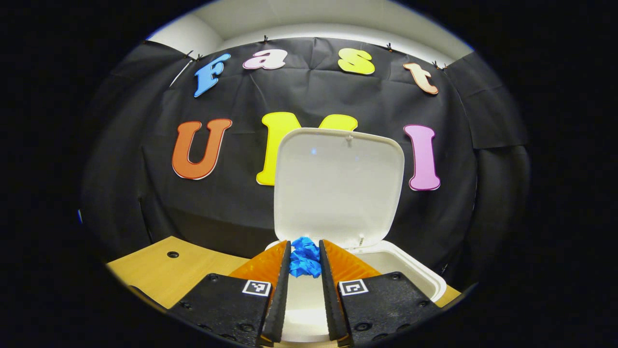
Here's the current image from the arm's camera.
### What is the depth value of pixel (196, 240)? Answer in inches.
It's about 18.9 in away.

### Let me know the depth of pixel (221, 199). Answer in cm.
That's 48.1 cm.

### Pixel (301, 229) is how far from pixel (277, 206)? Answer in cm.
Estimated: 5.1 cm.

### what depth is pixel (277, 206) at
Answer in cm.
It's about 20.3 cm away.

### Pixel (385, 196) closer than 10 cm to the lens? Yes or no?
No

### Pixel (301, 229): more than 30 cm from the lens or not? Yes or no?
No

